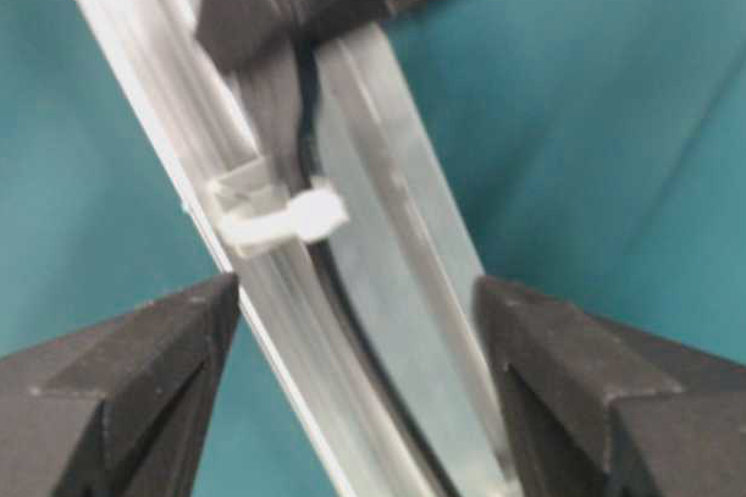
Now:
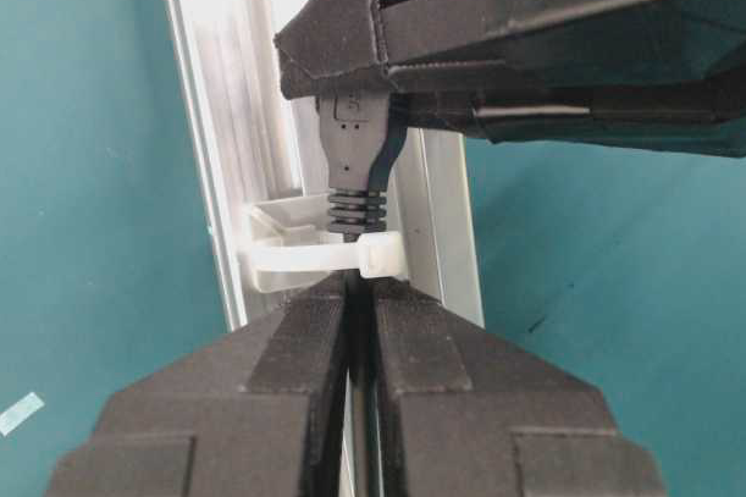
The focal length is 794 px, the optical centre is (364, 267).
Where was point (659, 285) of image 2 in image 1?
out of view
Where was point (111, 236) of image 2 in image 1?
out of view
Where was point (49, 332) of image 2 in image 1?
out of view
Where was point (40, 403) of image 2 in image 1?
out of view
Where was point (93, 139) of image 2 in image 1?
out of view
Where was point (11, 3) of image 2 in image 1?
out of view
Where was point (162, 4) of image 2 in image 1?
out of view
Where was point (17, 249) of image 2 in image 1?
out of view
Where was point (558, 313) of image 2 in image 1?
out of view
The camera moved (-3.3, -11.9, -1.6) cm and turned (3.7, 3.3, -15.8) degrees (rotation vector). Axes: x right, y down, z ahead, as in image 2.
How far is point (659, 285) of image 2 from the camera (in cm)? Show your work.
Match in image 1: out of view, so can't triangulate
Depth ~ 24.5 cm
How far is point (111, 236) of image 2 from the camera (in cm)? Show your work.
Match in image 1: out of view, so can't triangulate
Depth ~ 19.2 cm
